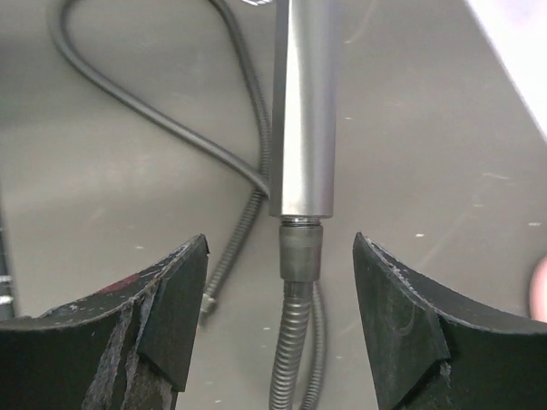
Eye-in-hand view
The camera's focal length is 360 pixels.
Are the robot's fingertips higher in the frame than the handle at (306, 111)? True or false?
False.
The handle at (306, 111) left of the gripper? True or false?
false
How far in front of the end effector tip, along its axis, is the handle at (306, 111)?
Counting only the direction the gripper points, the handle at (306, 111) is ahead of the jaw tips by 2.4 in.
